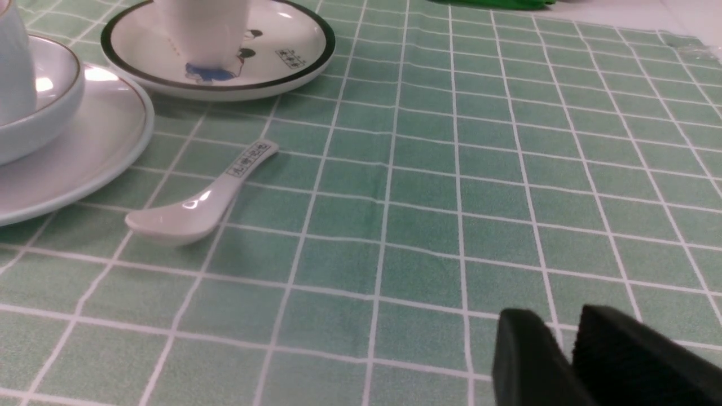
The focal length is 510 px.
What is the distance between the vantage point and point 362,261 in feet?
0.97

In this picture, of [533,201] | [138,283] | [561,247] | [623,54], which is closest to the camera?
[138,283]

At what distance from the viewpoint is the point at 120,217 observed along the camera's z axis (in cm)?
30.3

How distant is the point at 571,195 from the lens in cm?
36.0

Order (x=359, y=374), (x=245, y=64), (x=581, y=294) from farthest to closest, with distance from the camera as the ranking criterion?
(x=245, y=64) > (x=581, y=294) > (x=359, y=374)

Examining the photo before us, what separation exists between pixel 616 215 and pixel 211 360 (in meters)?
0.27

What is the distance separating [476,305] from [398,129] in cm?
17.0

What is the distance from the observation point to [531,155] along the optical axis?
0.39 m

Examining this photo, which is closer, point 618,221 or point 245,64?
point 618,221

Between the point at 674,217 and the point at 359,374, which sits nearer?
the point at 359,374

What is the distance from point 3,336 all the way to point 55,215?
8.2cm

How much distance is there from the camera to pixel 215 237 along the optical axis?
0.980ft

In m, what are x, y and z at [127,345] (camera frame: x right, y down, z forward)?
(-0.115, 0.063, 0.243)

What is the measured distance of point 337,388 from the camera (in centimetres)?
23.7

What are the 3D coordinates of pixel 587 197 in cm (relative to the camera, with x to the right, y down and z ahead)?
(15.2, -1.0, 36.1)

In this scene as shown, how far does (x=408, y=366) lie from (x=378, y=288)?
0.161ft

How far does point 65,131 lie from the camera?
1.116 feet

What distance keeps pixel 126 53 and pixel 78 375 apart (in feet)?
0.92

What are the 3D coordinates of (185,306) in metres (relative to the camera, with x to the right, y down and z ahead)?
(-0.094, 0.048, 0.262)

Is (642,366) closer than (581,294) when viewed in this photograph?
Yes

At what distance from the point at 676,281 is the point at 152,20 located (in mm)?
461

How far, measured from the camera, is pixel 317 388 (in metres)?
0.24

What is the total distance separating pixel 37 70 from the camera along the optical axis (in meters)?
0.33
